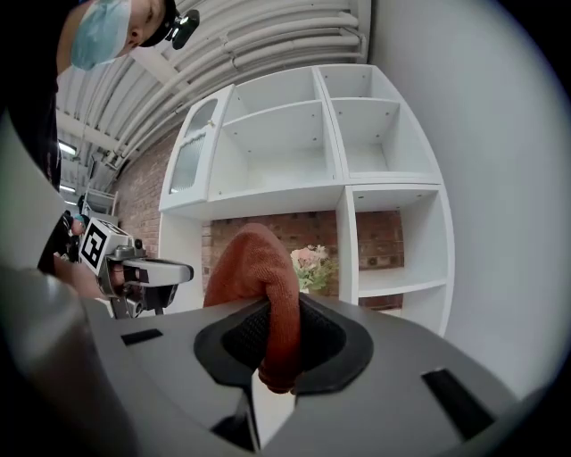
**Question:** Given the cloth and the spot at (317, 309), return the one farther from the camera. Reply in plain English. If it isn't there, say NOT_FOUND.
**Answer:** Probably the cloth.

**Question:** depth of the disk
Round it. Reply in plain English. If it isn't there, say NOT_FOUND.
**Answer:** NOT_FOUND

